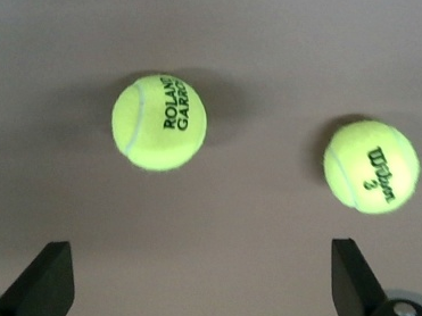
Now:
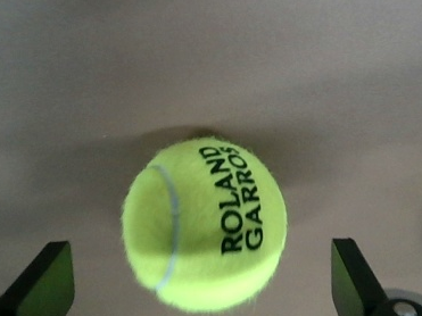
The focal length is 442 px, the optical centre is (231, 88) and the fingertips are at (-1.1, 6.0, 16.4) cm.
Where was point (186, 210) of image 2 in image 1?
[148, 104]
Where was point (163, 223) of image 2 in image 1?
[134, 110]
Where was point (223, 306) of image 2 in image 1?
[163, 164]
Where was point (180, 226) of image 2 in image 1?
[143, 111]
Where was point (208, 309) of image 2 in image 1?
[155, 168]
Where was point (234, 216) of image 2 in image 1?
[173, 110]
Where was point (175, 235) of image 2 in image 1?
[140, 117]
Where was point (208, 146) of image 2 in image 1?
[165, 77]
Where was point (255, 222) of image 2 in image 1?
[184, 115]
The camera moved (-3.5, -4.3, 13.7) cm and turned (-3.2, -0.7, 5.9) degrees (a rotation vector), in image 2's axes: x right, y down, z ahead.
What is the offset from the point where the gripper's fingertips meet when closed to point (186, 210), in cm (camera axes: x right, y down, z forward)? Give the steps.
Match in image 1: (148, 104)
Lens distortion: small
Corrected for the turn = (148, 104) rotated by (3.2, 0.7, -5.9) degrees = (154, 87)
Disparity in y = 87 − 210 = -123 px
Pixels from centre = 87 − 88 = -1 px
Depth = (focal length × move down − pixels from centre × move ahead) / disparity = (442 × (-4.3) − (-1) × 13.7) / (-123) = (-1900.6 − (-13.7)) / (-123) = -1886.9 / (-123) = 15.3 cm
Right of the camera = (x − centre x) × depth / focal length = (186 − 231) × 15.3 / 442 = -1.6 cm
Down from the camera = (y − centre y) × depth / focal length = (210 − 88) × 15.3 / 442 = 4.2 cm
Offset = (right, down, depth) − fingertips = (-1.6, 4.2, 15.3) − (-1.1, 6.0, 16.4) = (-0.5, -1.8, -1.1) cm
Between the fingers? maybe
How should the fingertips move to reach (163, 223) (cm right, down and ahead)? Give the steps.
Match in image 1: (134, 110)
Lens distortion: small
Corrected for the turn = (134, 110) rotated by (3.2, 0.7, -5.9) degrees = (141, 95)
Disparity in y = 95 − 223 = -128 px
Pixels from centre = 95 − 88 = 7 px
Depth = (focal length × move down − pixels from centre × move ahead) / disparity = (442 × (-4.3) − 7 × 13.7) / (-128) = (-1900.6 − 95.9) / (-128) = -1996.5 / (-128) = 15.6 cm
Right of the camera = (x − centre x) × depth / focal length = (163 − 231) × 15.6 / 442 = -2.4 cm
Down from the camera = (y − centre y) × depth / focal length = (223 − 88) × 15.6 / 442 = 4.8 cm
Offset = (right, down, depth) − fingertips = (-2.4, 4.8, 15.6) − (-1.1, 6.0, 16.4) = (-1.3, -1.2, -0.8) cm
Between the fingers? maybe
